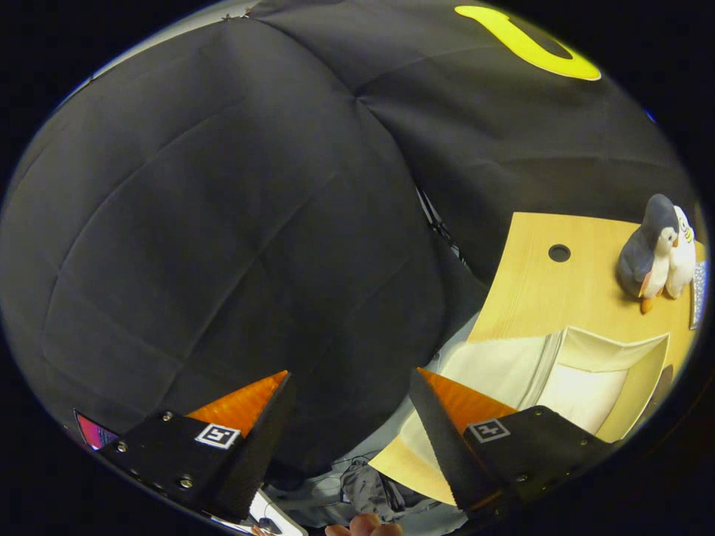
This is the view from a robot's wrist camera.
Between the surface at column 403, row 218 and the surface at column 374, row 284, how far is it?

The actual distance between the surface at column 374, row 284 and the surface at column 403, row 218 is close to 251 millimetres.

Estimate how far from the lens the surface at column 485, row 117 is.

The surface at column 485, row 117 has a depth from the camera of 438 millimetres.

Farther one, the surface at column 295, row 432 or the wooden table at column 537, row 291?

Checking the surface at column 295, row 432 against the wooden table at column 537, row 291, the farther from the camera turns out to be the surface at column 295, row 432.

How far is the surface at column 244, row 144 to the wooden table at column 537, row 291?

The Euclidean distance from the surface at column 244, row 144 to the wooden table at column 537, row 291 measures 727 millimetres.

Given 1000 millimetres, is the surface at column 316, row 199 nearer the camera than that? Answer yes or no.

yes

the surface at column 244, row 144 vs the surface at column 374, row 284, which is further away

Seen from the camera, of the surface at column 244, row 144 and the surface at column 374, row 284 the further one is the surface at column 374, row 284.

